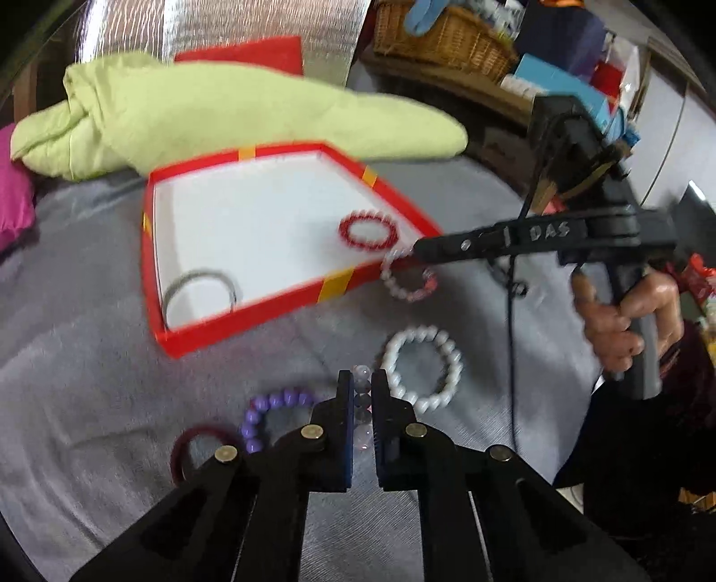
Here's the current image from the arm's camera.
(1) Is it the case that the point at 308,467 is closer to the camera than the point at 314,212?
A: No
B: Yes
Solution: B
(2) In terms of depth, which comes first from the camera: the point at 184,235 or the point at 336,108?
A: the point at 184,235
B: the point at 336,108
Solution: A
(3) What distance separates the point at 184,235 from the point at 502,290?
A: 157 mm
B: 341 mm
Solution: B
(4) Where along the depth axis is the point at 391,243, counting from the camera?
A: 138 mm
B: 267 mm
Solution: B
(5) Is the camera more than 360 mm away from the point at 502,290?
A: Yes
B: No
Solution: B
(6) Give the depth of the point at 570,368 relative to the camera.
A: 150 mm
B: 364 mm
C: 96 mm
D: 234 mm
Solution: D
